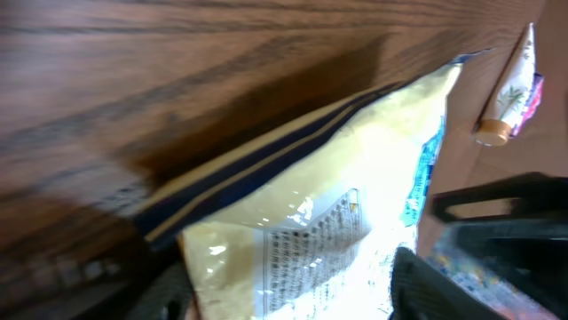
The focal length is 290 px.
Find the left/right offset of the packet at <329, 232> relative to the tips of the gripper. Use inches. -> 0.7 inches right.
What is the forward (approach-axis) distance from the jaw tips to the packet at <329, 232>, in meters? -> 0.008 meters.
